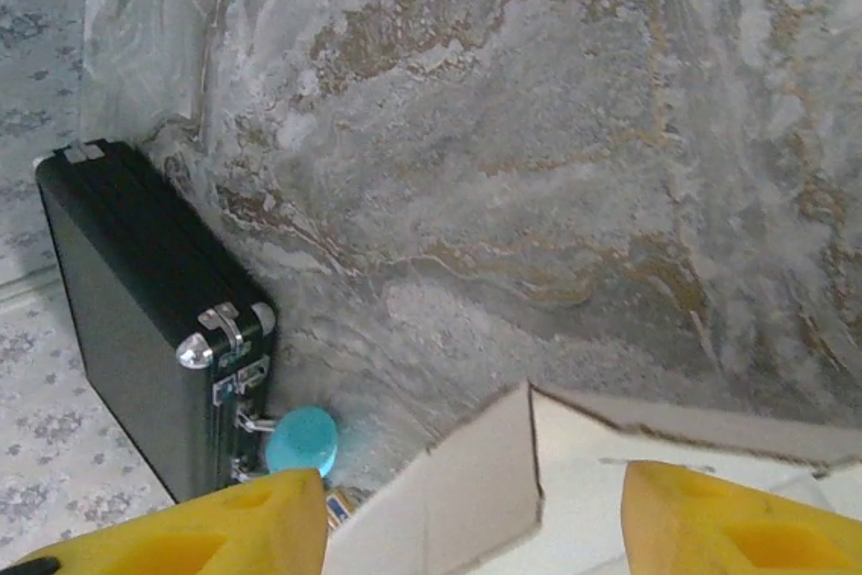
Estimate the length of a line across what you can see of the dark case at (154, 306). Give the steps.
Actual span: about 27.4 cm
Opposite edges: (48, 157), (259, 452)
Span in pixels = sqrt((259 - 48)^2 + (452 - 157)^2) = 363 px
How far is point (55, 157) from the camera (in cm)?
40.4
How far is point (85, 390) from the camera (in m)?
0.740
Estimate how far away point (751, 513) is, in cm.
7.2
